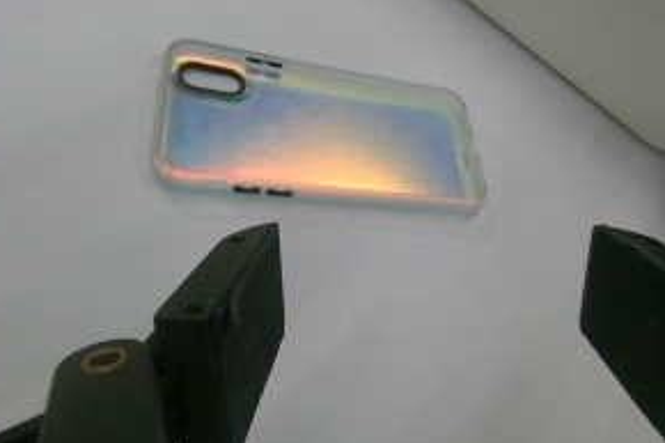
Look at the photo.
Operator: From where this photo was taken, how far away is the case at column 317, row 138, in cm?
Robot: Approximately 23.2 cm.
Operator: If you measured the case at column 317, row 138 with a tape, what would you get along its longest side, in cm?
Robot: Around 15.2 cm long.
